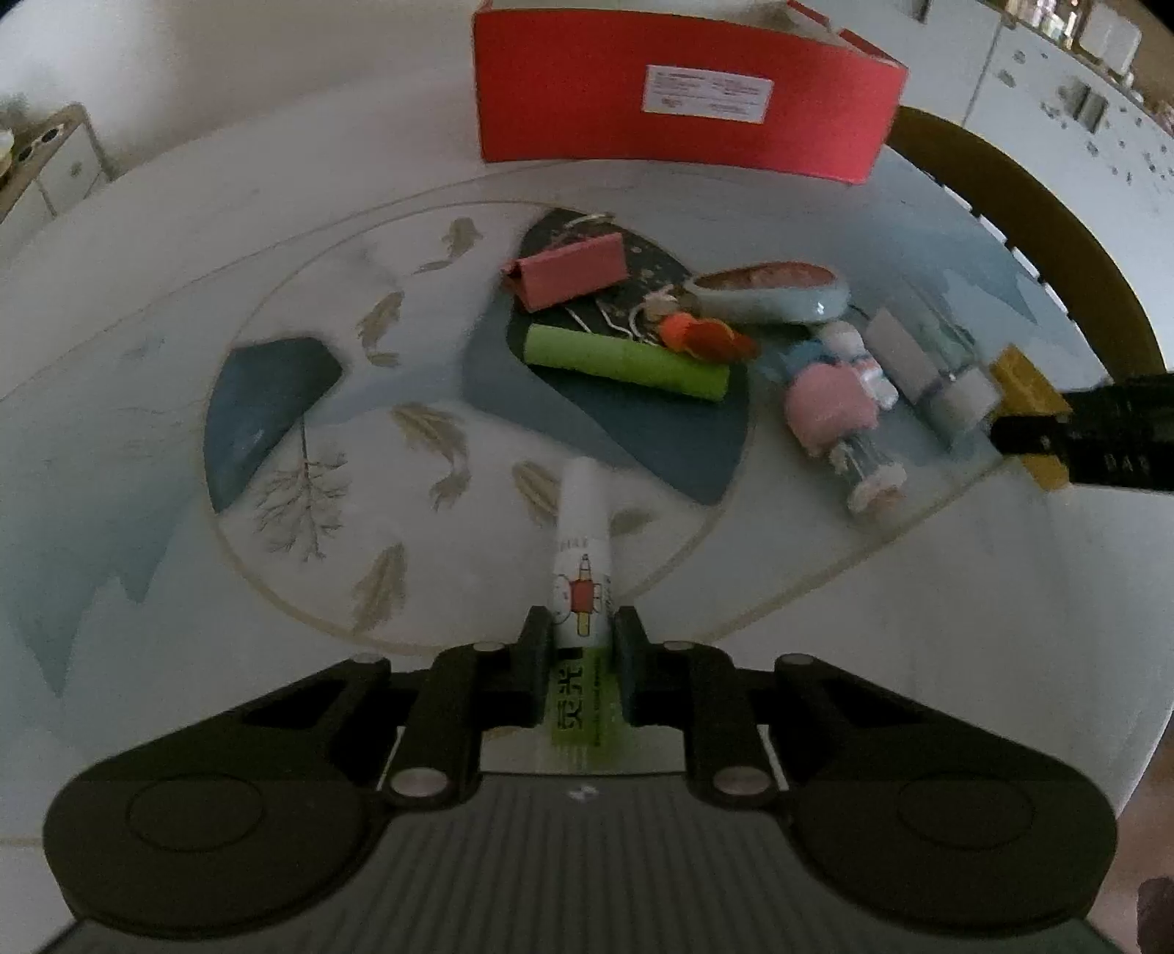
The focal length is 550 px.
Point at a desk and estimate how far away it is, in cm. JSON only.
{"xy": [147, 456], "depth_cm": 18.8}
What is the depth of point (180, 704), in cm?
14.0
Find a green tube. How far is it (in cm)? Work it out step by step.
Pixel: (624, 362)
Opposite edges: (523, 341), (728, 382)
Apparent size = √((728 - 523)² + (382 - 341)²) = 209 px
Real size ≈ 7.8 cm
Depth = focal length · real size / apparent size = 550 · 7.8 / 209 = 20.5 cm
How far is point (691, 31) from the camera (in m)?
0.219
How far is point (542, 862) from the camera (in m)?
0.043
